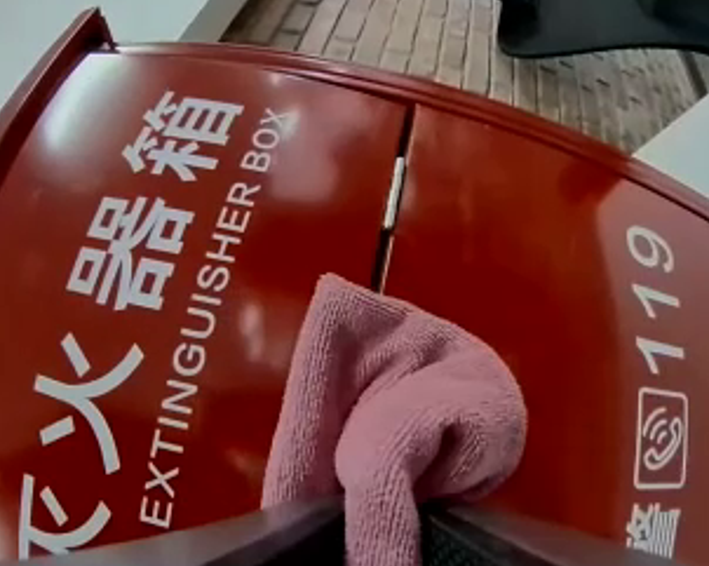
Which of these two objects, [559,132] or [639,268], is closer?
[639,268]

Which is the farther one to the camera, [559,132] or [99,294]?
[559,132]

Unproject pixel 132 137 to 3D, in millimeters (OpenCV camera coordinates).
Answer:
(-100, -66, 144)

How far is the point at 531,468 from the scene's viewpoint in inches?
4.42

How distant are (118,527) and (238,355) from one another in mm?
75

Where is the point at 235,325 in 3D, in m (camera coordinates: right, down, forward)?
(-0.042, 0.015, 0.123)

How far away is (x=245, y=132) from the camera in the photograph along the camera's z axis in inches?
5.92

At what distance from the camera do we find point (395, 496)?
87mm

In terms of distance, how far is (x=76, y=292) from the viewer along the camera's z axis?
0.393 ft

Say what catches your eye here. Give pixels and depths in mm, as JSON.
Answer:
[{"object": "pink cloth", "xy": [393, 433], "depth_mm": 92}]

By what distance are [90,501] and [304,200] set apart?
0.451 ft

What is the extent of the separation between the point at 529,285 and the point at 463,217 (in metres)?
0.040

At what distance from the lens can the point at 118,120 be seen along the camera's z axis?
0.147 meters

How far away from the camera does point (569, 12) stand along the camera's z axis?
21.43 inches

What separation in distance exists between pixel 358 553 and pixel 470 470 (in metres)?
0.041

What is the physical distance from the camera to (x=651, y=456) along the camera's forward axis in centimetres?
11.4

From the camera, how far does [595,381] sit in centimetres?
12.5

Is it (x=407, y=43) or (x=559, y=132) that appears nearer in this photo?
(x=559, y=132)
